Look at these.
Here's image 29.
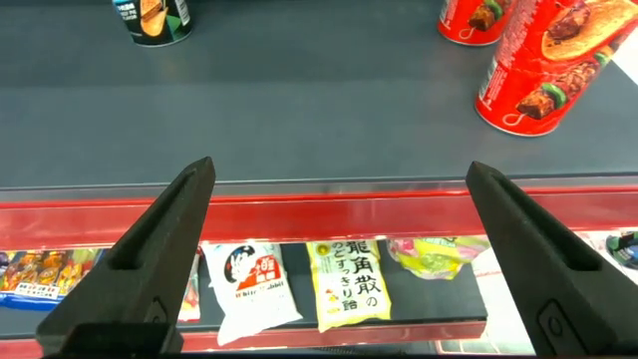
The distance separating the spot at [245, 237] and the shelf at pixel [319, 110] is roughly 11 cm.
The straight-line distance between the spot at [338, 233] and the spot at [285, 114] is 10 cm.
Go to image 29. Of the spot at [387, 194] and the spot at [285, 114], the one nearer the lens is the spot at [387, 194].
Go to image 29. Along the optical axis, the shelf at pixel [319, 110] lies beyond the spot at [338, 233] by 4 cm.
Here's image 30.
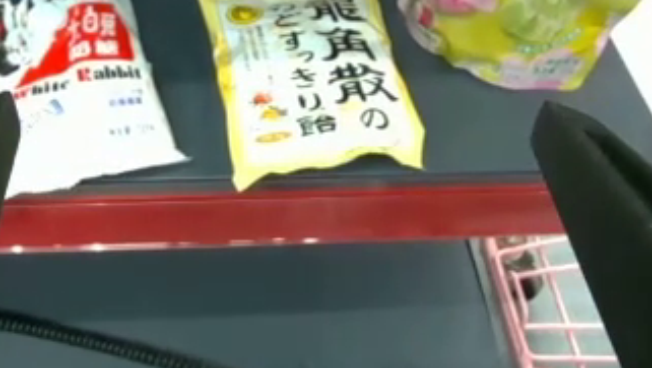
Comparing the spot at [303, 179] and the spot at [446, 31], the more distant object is the spot at [446, 31].
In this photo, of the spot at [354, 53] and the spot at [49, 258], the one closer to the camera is the spot at [354, 53].
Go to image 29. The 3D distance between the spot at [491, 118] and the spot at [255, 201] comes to 19 cm.
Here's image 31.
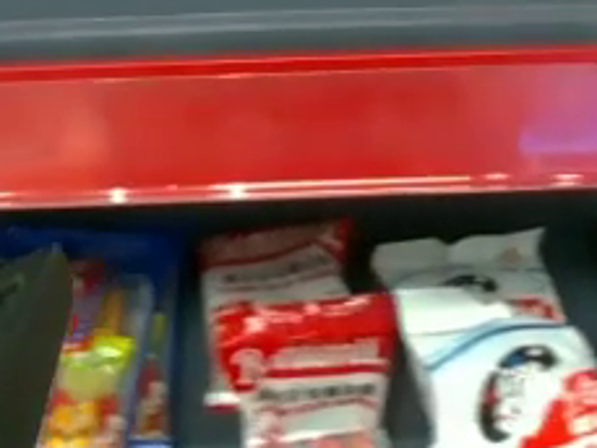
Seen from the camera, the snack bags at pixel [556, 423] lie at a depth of 52 cm.
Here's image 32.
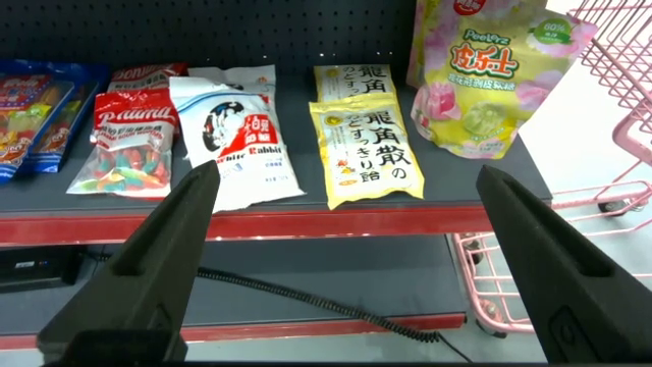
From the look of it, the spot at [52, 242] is 42 cm from the camera.
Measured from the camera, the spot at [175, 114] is 46 cm away.
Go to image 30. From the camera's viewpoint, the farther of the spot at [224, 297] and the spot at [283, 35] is the spot at [224, 297].
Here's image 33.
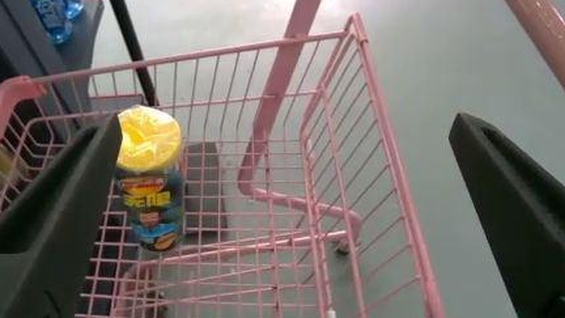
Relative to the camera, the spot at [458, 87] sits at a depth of 153 cm.
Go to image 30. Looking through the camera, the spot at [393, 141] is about 42 cm away.
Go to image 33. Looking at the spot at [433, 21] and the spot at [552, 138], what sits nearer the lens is the spot at [552, 138].
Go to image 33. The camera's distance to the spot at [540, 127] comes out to 143 cm.
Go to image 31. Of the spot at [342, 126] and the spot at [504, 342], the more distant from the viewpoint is the spot at [504, 342].
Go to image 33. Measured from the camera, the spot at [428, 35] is 167 cm away.
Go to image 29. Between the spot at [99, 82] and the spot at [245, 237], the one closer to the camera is the spot at [245, 237].
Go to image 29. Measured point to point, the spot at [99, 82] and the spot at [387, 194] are 27 cm apart.
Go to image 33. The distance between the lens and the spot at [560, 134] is 142 cm.
